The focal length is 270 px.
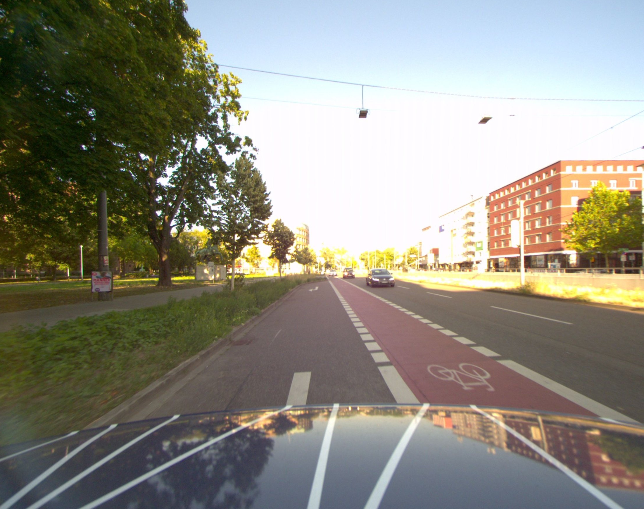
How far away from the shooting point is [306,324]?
8.11 m

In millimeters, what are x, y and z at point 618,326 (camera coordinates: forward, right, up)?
(6132, 7417, -1794)

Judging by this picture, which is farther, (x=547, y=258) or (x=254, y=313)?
(x=547, y=258)

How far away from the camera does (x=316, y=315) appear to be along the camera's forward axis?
9.57 m

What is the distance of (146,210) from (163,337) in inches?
645

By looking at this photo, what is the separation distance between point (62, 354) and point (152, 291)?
14570 mm

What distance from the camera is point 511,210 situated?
59222 mm

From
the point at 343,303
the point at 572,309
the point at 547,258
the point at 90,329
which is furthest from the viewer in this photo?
the point at 547,258

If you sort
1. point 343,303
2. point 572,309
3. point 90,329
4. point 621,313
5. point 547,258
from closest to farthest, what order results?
point 90,329, point 621,313, point 572,309, point 343,303, point 547,258

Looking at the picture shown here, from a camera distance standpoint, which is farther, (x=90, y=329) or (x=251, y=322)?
(x=251, y=322)

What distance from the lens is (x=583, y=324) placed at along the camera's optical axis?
654cm

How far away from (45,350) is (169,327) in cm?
224

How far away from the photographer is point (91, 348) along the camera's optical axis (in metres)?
4.76

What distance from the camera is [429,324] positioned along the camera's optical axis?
7.38 meters

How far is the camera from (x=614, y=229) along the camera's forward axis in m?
30.6

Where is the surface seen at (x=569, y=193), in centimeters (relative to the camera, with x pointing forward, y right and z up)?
(4594, 4437, 1092)

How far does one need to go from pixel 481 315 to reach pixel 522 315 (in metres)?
1.20

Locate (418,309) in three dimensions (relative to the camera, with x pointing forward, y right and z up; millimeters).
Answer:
(9811, 3708, -2118)

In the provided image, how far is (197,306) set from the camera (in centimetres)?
862

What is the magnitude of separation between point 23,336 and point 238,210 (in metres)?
8.79

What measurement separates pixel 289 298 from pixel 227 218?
5.61m

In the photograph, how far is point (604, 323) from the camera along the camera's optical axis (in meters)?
6.40

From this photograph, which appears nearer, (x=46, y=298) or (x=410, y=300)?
(x=410, y=300)
